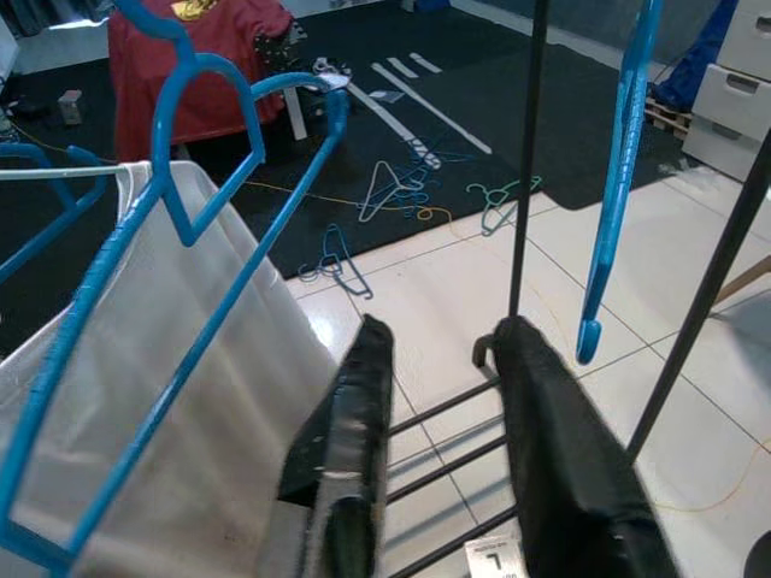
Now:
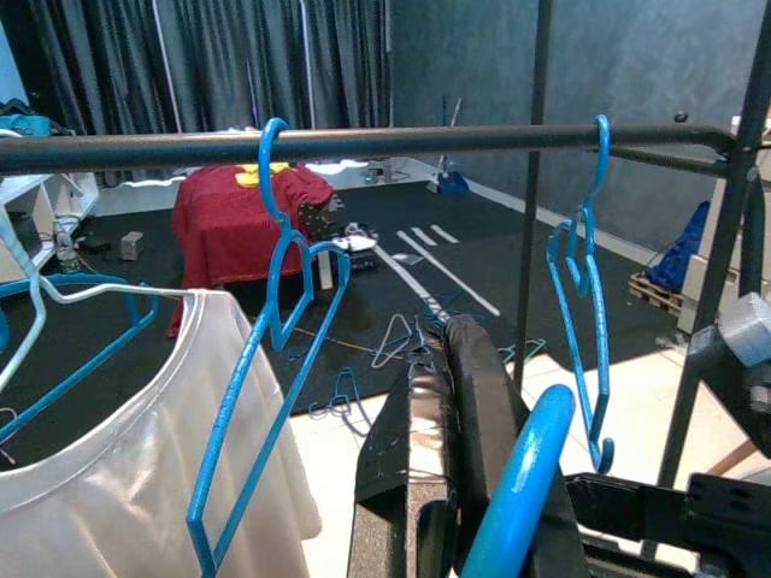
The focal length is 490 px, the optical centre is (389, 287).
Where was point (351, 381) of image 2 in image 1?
[339, 238]
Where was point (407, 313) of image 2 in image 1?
[392, 159]
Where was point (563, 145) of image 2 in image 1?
out of view
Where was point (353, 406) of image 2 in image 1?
[344, 264]
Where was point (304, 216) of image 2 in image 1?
[261, 52]
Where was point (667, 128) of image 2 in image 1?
out of view
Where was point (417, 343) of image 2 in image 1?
on the gripper
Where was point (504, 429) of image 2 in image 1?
on the gripper
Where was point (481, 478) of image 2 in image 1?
on the gripper
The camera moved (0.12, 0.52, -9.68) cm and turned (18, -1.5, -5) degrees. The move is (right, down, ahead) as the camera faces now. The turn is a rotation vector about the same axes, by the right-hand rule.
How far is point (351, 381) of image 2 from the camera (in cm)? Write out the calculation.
Same point in image 1: (339, 238)
Lens distortion: small
Corrected for the turn = (339, 238) rotated by (-18, 1.5, 5) degrees = (349, 390)
Disparity in y = 390 - 381 = 9 px, too small to triangulate
Depth ≈ 143.2 cm
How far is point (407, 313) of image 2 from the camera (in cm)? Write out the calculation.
Same point in image 1: (392, 159)
Lens distortion: small
Corrected for the turn = (392, 159) rotated by (-18, 1.5, 5) degrees = (409, 317)
Disparity in y = 317 - 313 = 4 px, too small to triangulate
Depth ≈ 176.8 cm
